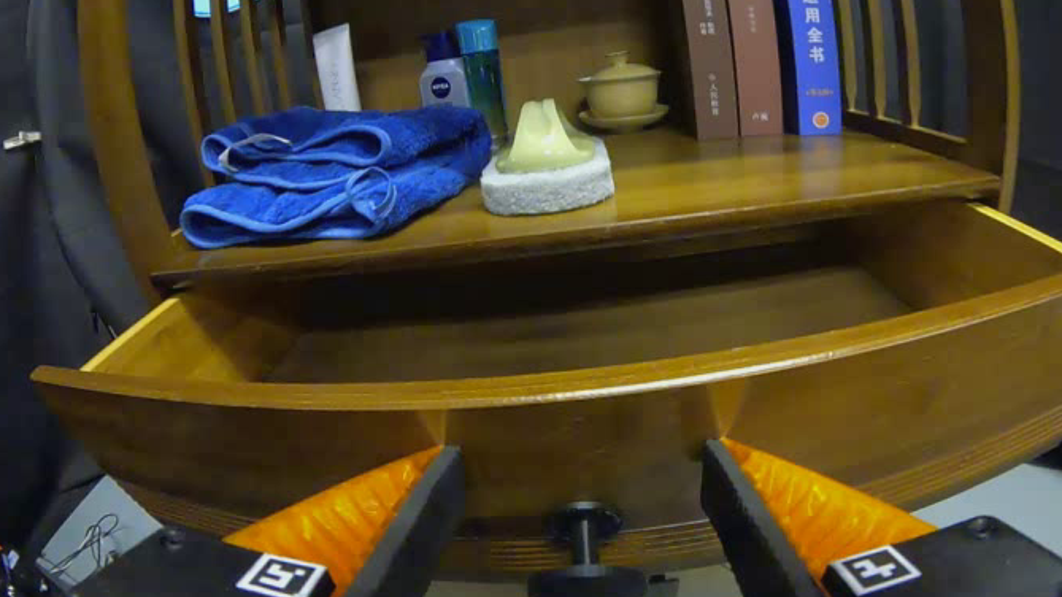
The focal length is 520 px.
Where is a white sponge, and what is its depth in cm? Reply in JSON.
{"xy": [521, 194], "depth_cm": 26.3}
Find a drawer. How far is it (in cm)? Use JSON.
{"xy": [888, 345], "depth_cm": 12.9}
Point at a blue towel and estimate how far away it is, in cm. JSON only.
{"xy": [337, 173], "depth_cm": 27.8}
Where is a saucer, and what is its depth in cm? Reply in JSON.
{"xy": [648, 118], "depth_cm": 46.5}
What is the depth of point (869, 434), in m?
0.141
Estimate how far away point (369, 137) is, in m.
0.285
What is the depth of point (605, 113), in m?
0.467
